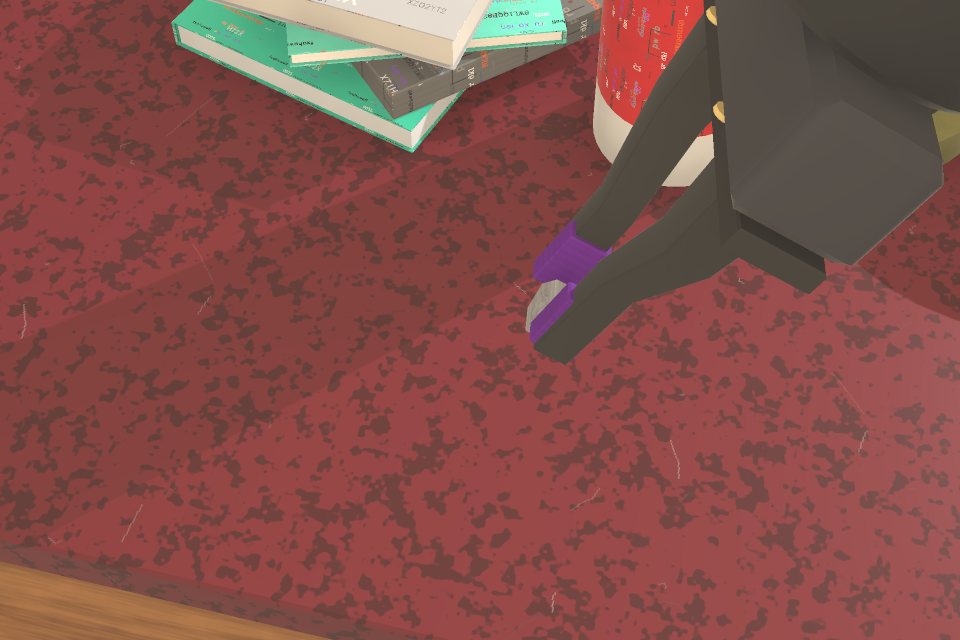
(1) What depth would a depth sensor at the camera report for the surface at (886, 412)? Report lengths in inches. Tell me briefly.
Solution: About 30.3 inches.
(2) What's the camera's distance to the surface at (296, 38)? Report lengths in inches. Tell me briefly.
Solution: About 33.6 inches.
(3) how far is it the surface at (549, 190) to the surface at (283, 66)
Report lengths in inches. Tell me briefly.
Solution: Around 6.7 inches, point to point.
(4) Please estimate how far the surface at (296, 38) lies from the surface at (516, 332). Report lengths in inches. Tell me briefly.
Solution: Around 8.2 inches.
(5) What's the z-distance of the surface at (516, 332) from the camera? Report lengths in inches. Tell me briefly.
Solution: Close to 31.5 inches.
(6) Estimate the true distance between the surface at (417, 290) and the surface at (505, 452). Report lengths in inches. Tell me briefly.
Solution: I get 4.3 inches.
